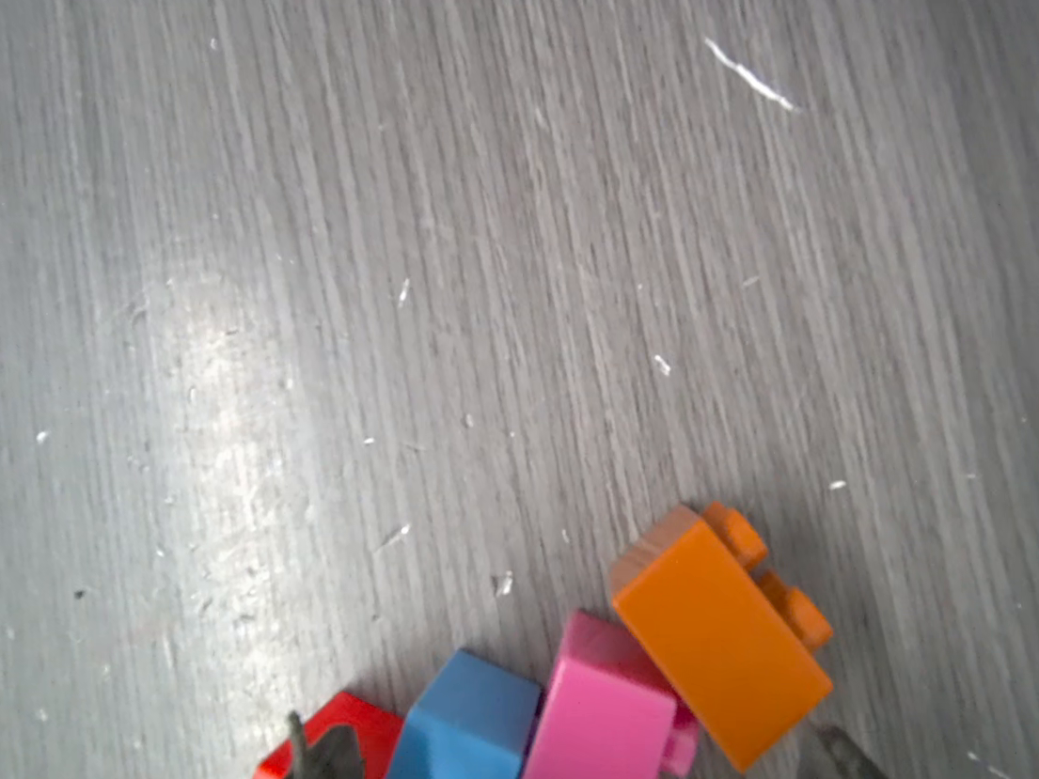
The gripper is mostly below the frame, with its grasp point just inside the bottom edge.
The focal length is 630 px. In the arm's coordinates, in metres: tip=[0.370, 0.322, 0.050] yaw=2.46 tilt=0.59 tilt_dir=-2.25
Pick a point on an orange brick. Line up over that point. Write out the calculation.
Orange brick: pixel (720, 648)
Spot straight below the gripper: (611, 746)
Offset right in the picture ≈ 0.017 m
Offset up in the picture ≈ 0.014 m
Picture right, in the arm's axes = (cos(yaw), sin(yaw)) = (cos(2.46), sin(2.46)) = (-0.777, 0.630)
Picture up, in the arm's axes = (-sin(yaw), cos(yaw)) = (-0.630, -0.777)
Move = offset right × picture right + offset up × picture up = 0.017 × (-0.777, 0.630) + 0.014 × (-0.630, -0.777) = (-0.022, 0.000) m
Goal = tip + move = (0.370, 0.322) + (-0.022, 0.000) = (0.348, 0.322) m
Distance to move = √((-0.022)² + 0.000²) = 0.022 m
Lined up before the move (within 0.02 m)? 0.022 ≥ 0.02, so no
